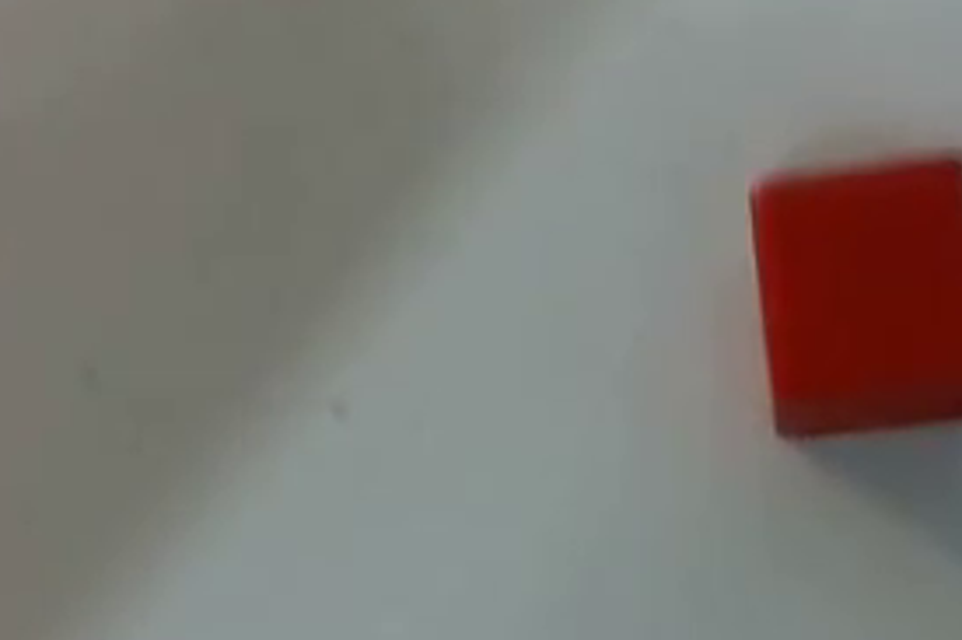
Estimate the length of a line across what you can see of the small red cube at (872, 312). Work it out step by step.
Real size: about 3.6 cm
Endpoints: (855, 172), (887, 425)
Size in pixels = sqrt((887 - 855)^2 + (425 - 172)^2) = 255 px
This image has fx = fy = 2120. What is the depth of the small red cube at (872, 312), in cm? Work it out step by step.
Depth = focal length * real size / size in pixels = 2120 * 3.6 / 255 = 29.9 cm
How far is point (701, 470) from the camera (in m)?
0.31
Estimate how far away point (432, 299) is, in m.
0.32
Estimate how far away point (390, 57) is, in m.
0.32
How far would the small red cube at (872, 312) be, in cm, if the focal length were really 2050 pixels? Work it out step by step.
Depth = focal length * real size / size in pixels = 2050 * 3.6 / 255 = 28.9 cm
